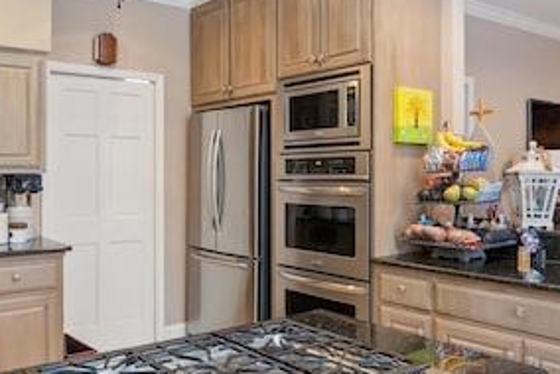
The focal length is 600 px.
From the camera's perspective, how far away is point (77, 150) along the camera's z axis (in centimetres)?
391

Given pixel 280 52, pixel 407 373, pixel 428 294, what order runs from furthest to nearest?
pixel 280 52 > pixel 428 294 > pixel 407 373

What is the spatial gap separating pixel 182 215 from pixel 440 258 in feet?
6.70

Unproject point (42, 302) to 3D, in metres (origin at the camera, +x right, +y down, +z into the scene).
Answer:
(-1.31, 0.63, 3.18)

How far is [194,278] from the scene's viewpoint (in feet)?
14.1

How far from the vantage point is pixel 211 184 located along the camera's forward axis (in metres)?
4.01

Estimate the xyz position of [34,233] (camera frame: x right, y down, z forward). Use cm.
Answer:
(-153, 29, 360)

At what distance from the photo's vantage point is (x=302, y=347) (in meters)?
1.46

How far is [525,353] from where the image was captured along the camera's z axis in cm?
256

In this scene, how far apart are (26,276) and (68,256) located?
775 millimetres

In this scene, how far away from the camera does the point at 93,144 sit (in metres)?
3.98

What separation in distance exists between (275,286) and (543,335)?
5.29 feet

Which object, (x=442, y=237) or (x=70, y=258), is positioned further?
(x=70, y=258)

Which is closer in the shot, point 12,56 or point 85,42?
point 12,56

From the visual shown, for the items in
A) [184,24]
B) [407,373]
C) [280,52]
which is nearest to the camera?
[407,373]

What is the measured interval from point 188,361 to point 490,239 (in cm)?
215

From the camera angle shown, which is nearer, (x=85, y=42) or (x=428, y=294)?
(x=428, y=294)

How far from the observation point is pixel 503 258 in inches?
126

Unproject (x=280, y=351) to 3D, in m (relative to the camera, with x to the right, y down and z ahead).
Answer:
(0.00, 0.39, 1.43)

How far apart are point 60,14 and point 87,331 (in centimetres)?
213

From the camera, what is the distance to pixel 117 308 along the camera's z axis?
4.12 m

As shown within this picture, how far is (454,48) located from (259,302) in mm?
1902

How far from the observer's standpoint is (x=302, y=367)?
4.25 feet
